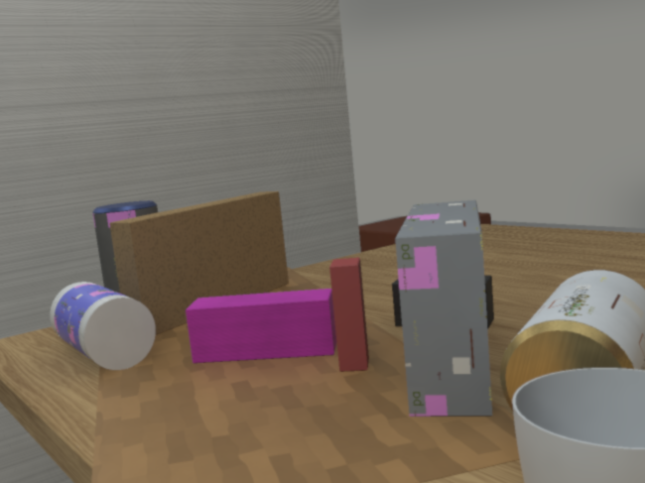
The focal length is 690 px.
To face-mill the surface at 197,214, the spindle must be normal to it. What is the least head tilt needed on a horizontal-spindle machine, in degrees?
1 degree

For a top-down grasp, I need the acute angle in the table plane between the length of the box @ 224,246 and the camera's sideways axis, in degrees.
56 degrees

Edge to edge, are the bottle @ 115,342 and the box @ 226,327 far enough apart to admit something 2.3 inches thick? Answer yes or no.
no

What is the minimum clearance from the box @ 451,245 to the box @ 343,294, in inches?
1.4 inches

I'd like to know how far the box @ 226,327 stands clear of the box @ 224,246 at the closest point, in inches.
3.1 inches

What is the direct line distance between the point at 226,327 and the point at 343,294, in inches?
4.2 inches

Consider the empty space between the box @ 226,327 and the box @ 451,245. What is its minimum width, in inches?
2.6 inches

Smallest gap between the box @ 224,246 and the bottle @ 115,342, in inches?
0.2 inches

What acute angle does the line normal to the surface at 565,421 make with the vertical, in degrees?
84 degrees

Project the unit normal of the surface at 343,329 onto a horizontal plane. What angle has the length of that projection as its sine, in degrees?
90 degrees

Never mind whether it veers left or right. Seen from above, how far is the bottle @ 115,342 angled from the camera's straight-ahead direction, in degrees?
35 degrees

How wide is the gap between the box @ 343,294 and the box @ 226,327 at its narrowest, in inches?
0.5 inches

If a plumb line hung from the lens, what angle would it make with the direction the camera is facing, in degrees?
81 degrees

